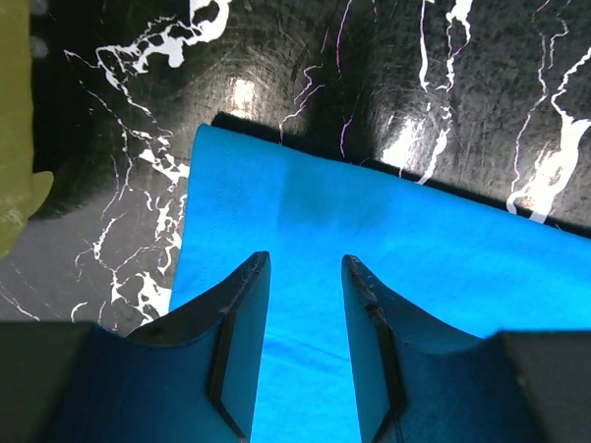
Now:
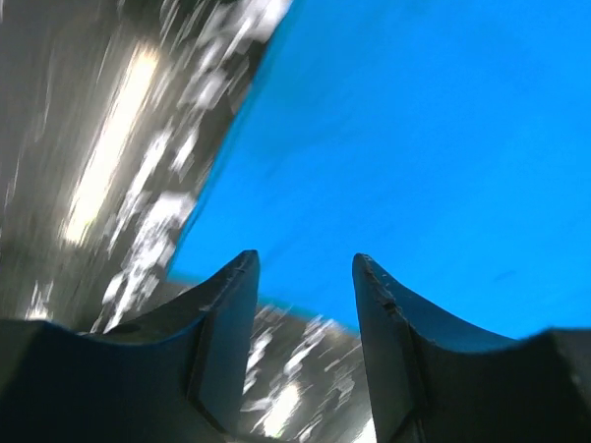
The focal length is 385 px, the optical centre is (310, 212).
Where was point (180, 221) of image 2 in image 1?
out of view
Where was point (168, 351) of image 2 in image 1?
on the gripper
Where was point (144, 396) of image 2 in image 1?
on the gripper
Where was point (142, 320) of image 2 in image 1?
on the gripper
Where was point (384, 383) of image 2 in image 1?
on the gripper
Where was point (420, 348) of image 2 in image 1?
on the gripper
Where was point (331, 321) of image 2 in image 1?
out of view
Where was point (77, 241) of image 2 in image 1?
out of view
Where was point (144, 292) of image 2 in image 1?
out of view
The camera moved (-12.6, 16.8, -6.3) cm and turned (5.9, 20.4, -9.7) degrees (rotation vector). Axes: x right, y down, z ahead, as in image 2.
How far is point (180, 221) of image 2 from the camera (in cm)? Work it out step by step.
Same point in image 1: out of view, so can't triangulate
Depth by eye: about 25.0 cm
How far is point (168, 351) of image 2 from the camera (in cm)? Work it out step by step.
Same point in image 1: it moves with the camera, so can't triangulate
Depth by eye: about 6.0 cm
